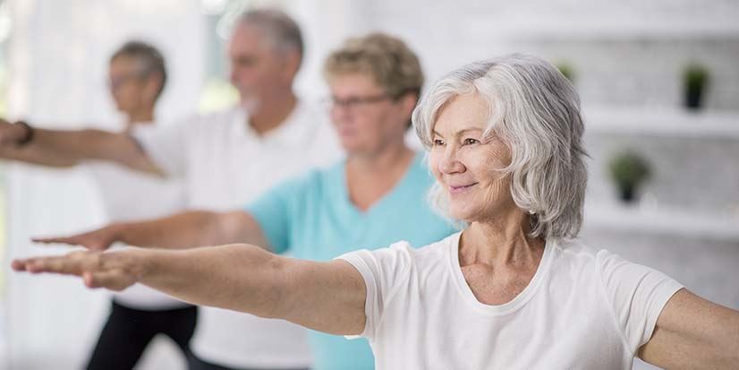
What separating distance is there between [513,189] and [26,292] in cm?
521

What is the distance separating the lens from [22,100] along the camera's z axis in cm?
686

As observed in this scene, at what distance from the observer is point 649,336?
2131mm

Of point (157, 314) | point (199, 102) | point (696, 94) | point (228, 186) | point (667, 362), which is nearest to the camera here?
point (667, 362)

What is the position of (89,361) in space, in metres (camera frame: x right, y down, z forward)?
(-0.89, 0.56, 4.78)

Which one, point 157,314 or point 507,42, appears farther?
point 507,42

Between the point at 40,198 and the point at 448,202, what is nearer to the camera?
the point at 448,202

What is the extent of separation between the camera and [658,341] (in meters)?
2.13

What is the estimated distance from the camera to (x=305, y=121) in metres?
4.16

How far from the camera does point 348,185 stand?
3.35m

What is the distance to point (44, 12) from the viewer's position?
6861 mm

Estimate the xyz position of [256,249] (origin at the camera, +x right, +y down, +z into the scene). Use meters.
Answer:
(-0.15, 0.09, 2.04)

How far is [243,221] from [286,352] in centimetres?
80

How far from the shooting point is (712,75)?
256 inches

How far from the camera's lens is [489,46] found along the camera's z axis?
711 centimetres

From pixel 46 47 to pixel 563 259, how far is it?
16.4ft

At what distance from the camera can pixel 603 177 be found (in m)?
6.81

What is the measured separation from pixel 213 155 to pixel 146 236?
4.26 ft

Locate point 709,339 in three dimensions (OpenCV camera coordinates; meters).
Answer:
(0.46, 0.21, 2.03)

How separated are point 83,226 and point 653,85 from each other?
2.80m

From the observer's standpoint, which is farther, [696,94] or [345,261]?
[696,94]

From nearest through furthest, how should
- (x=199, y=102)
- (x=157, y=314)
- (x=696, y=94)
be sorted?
(x=157, y=314) < (x=696, y=94) < (x=199, y=102)

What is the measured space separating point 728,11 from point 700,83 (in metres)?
0.35
